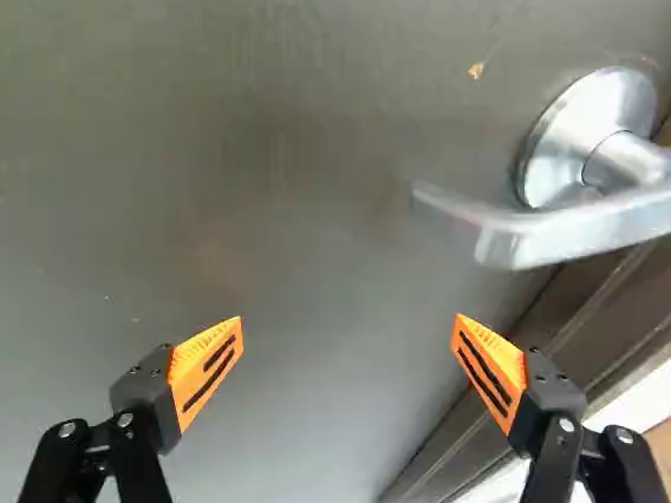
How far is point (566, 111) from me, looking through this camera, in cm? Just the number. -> 14.9
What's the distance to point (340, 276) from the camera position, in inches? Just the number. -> 7.7
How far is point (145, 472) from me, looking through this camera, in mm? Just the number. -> 87
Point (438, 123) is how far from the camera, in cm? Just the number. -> 14.6
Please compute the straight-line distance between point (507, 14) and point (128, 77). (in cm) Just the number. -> 16.0
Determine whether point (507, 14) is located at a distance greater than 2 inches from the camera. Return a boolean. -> true
